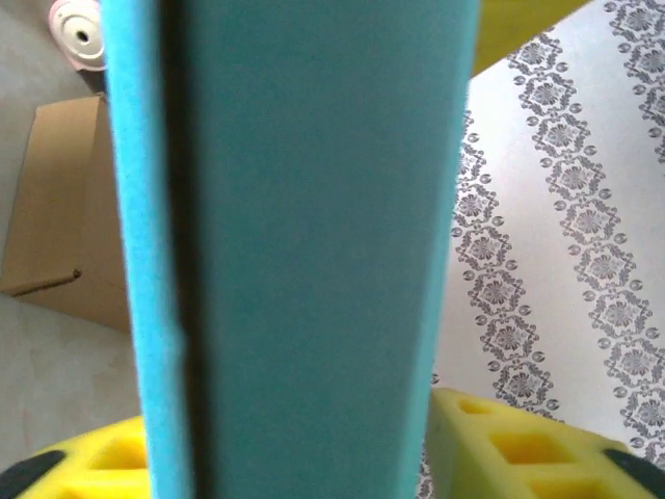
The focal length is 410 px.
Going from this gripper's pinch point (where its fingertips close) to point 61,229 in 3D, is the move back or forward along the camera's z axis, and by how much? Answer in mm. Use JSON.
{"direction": "forward", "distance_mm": 158}

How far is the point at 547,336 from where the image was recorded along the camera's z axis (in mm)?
514

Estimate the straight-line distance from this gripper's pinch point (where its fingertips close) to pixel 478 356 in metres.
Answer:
0.483

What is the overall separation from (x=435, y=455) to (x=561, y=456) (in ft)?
0.091

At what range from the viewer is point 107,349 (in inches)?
12.26

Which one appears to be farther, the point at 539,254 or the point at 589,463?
the point at 539,254

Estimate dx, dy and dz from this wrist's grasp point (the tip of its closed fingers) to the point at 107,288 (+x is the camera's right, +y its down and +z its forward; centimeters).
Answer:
(-14.5, -1.3, 16.7)

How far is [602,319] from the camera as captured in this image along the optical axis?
0.502m

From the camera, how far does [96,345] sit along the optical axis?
0.302 m

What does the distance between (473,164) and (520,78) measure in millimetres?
127

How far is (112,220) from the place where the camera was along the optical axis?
27.8 centimetres

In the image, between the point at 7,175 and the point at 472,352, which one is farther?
the point at 472,352

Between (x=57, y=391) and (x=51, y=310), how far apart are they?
5.3 centimetres

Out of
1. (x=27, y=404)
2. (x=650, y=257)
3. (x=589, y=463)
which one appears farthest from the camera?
(x=650, y=257)

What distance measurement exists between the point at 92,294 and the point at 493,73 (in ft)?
1.770

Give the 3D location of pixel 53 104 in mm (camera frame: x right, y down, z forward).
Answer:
(-208, -112, 302)

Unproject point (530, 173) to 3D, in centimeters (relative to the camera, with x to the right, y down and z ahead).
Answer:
(25.9, -10.6, 53.3)

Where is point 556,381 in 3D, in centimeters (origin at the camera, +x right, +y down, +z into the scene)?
(27.9, 15.9, 50.6)

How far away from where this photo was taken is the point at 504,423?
72 millimetres

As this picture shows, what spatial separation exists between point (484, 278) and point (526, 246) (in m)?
0.067

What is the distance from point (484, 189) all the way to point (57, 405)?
51.0 centimetres

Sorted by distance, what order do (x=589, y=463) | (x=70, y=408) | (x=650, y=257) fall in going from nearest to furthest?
(x=589, y=463) → (x=70, y=408) → (x=650, y=257)

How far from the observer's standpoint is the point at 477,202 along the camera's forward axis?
54.7 cm

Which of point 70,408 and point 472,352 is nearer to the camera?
point 70,408

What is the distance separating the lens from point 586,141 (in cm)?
51.6

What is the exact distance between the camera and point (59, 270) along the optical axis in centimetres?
23.9

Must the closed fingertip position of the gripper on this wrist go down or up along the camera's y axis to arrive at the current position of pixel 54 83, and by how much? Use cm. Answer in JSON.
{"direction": "up", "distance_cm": 17.4}
